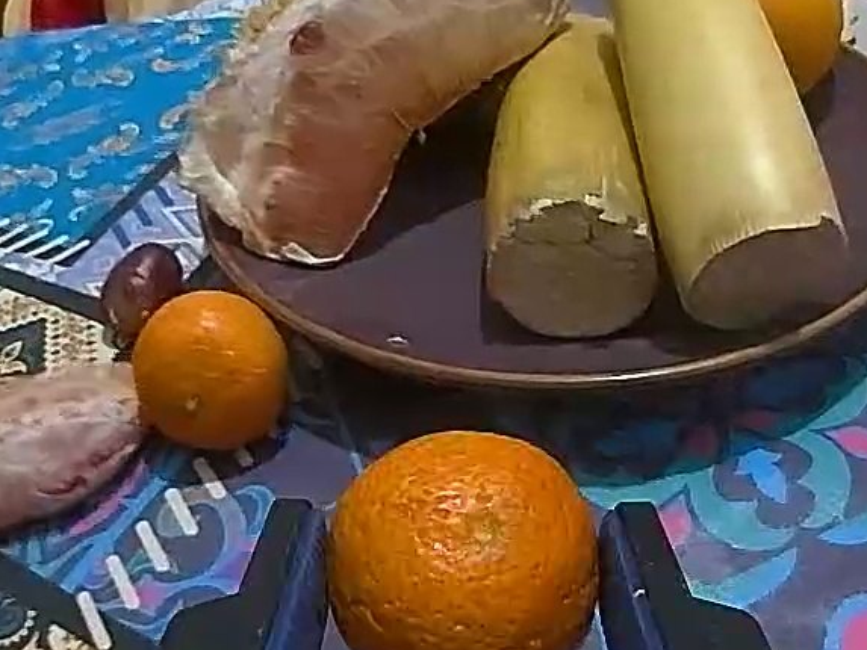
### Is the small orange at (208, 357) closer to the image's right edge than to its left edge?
no

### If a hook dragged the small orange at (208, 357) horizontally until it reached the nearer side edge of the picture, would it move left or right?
left

